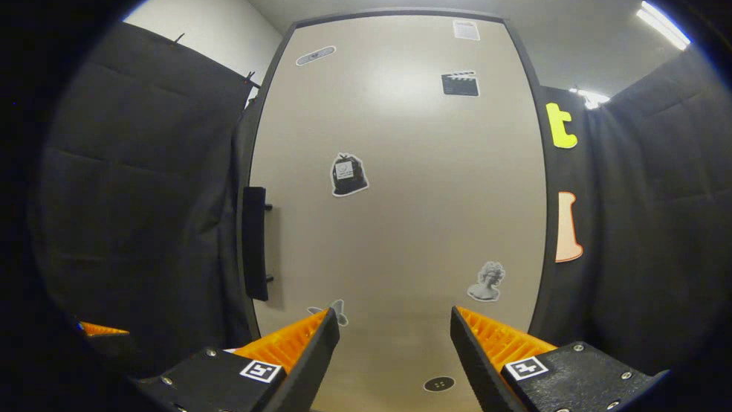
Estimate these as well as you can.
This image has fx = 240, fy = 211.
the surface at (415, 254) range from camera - 24.8 centimeters
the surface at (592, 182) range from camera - 57.1 centimeters
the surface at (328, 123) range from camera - 27.5 centimeters
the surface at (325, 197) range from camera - 26.9 centimeters
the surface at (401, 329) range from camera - 24.7 centimeters
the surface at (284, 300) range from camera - 27.4 centimeters
